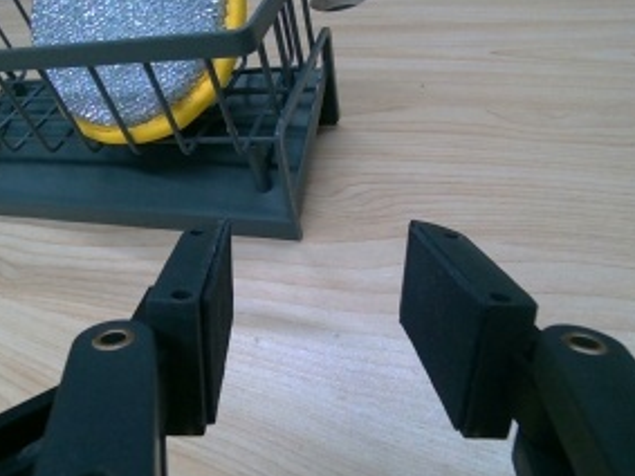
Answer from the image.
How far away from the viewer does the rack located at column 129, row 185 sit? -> Approx. 25.7 cm
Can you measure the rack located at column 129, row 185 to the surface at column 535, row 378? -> Approx. 23.3 cm
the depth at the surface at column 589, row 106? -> Approx. 26.6 cm
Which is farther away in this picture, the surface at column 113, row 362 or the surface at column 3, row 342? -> The surface at column 3, row 342
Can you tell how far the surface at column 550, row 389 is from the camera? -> Approx. 6.7 cm
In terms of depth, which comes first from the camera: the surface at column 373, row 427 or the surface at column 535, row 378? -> The surface at column 535, row 378
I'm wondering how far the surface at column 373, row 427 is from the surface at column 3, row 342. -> Approx. 17.8 cm
